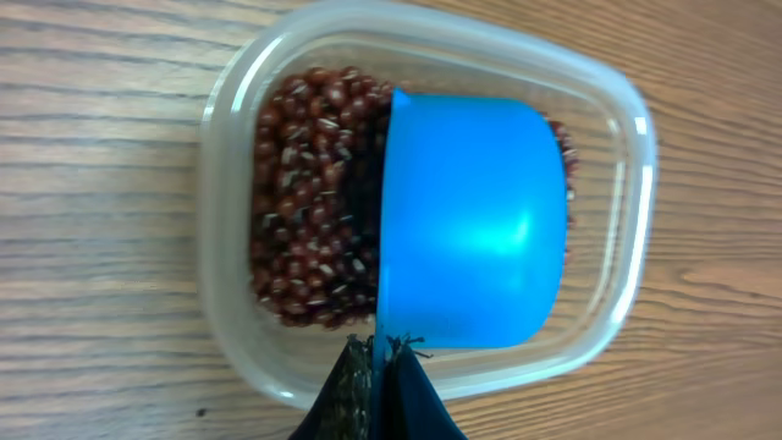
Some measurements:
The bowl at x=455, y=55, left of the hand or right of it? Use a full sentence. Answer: The lateral correction needed for the bowl at x=455, y=55 is to the right.
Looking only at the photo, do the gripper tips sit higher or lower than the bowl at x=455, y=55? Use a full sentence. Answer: The gripper tips are lower in the photo.
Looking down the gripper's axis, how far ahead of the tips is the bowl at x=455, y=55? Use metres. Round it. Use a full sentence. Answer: The approach depth from the fingertips to the bowl at x=455, y=55 is about 0.13m.
